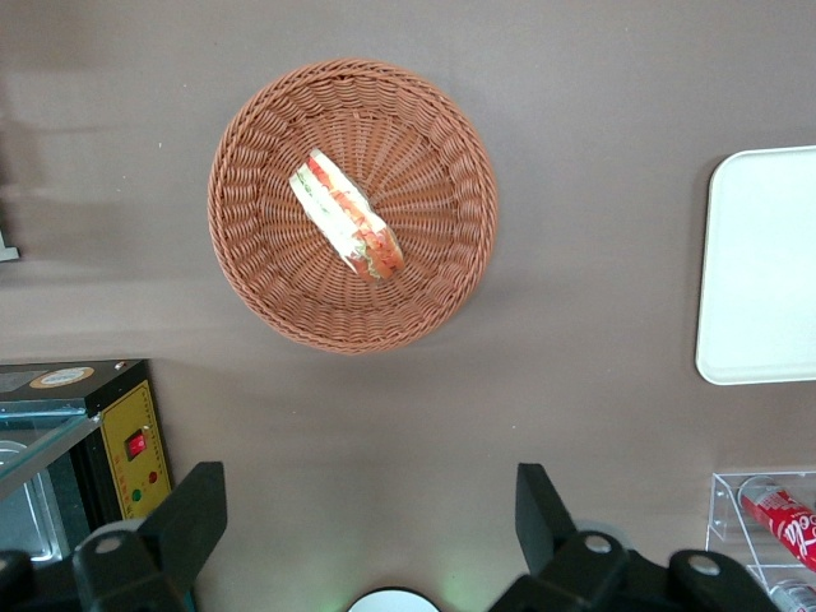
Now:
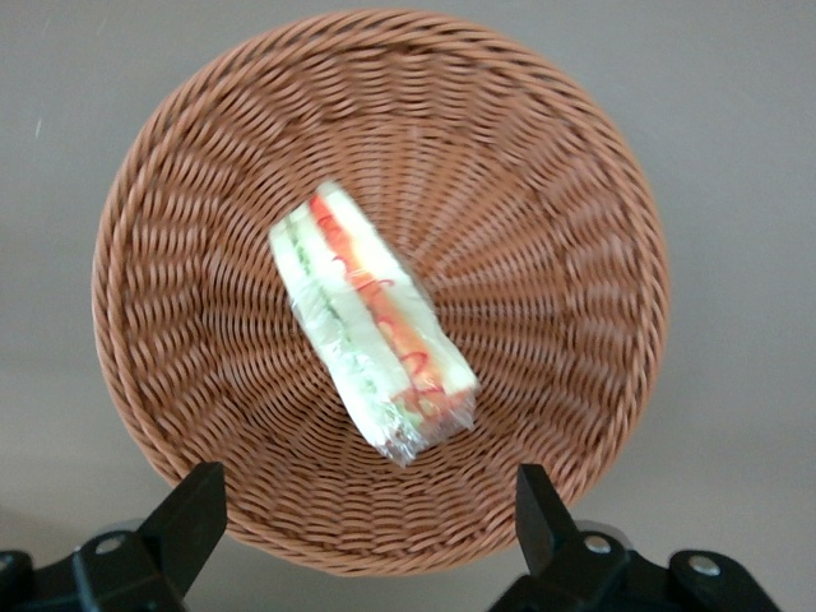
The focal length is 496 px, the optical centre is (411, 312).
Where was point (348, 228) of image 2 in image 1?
[327, 171]
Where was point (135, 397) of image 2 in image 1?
[237, 272]
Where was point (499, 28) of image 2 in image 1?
[393, 51]
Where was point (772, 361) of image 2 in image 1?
[580, 214]
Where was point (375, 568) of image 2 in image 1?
[369, 346]
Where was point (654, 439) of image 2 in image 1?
[521, 269]
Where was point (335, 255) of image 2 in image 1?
[322, 184]
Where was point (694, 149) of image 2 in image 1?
[512, 100]
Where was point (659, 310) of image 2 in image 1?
[491, 190]
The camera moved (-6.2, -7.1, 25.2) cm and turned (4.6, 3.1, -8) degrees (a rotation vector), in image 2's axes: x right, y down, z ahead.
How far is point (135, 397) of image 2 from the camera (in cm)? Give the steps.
Match in image 1: (237, 272)
Lens distortion: small
Without the rotation = (237, 272) rotated by (-4.6, -3.1, 8) degrees = (212, 285)
Parallax in y = 285 - 397 = -112 px
Pixels from centre = 285 - 312 = -27 px
Depth = (focal length * move down - pixels from centre * move ahead) / parallax = (496 * (-7.1) - (-27) * 25.2) / (-112) = (-3521.6 - (-680.4)) / (-112) = -2841.2 / (-112) = 25.4 cm
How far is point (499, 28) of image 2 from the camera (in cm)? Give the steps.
Match in image 1: (393, 51)
Lens distortion: small
Without the rotation = (393, 51) rotated by (-4.6, -3.1, 8) degrees = (400, 98)
Parallax in x = 400 - 499 = -99 px
Pixels from centre = 400 - 411 = -11 px
Depth = (focal length * move right - pixels from centre * move ahead) / parallax = (496 * (-6.2) - (-11) * 25.2) / (-99) = (-3075.2 - (-277.2)) / (-99) = -2798 / (-99) = 28.3 cm
